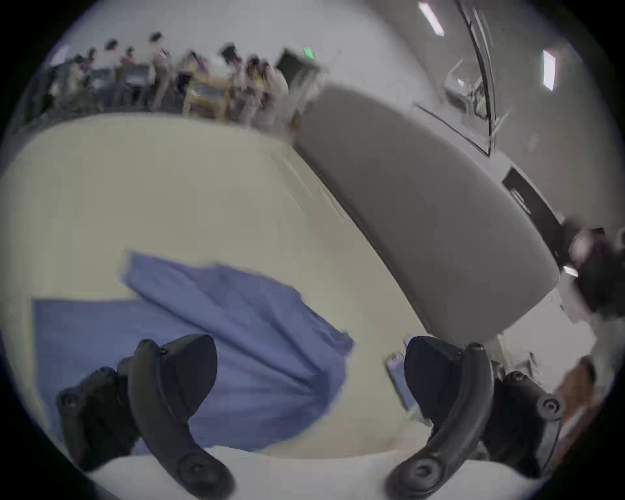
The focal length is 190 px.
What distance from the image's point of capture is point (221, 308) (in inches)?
10.98

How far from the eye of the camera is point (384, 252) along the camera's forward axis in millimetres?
671

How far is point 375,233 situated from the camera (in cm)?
70.3

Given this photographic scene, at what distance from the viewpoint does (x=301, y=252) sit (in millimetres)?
488

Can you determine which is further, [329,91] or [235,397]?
[329,91]

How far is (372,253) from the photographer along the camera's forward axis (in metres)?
0.69

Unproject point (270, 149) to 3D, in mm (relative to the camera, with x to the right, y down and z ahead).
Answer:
(-231, -560, 912)

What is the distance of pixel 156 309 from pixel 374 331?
1.543 feet

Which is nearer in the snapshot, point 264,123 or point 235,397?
point 235,397

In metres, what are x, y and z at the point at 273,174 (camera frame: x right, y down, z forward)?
(-0.161, -0.312, 0.704)

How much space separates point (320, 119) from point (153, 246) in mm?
1077

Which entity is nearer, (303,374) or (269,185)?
(303,374)

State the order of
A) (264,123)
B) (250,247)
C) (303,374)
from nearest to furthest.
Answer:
(303,374), (250,247), (264,123)

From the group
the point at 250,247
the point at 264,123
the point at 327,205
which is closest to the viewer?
the point at 250,247

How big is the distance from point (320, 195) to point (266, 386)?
74.1 centimetres

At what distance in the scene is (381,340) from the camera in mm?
415

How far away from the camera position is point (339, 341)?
0.35 m

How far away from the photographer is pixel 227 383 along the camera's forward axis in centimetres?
20.4

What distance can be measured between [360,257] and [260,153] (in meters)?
0.68

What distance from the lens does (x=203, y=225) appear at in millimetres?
366

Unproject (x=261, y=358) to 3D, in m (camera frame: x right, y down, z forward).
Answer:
(-0.080, 0.168, 0.251)

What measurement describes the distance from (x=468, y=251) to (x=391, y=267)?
0.29 metres

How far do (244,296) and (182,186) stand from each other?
353 mm
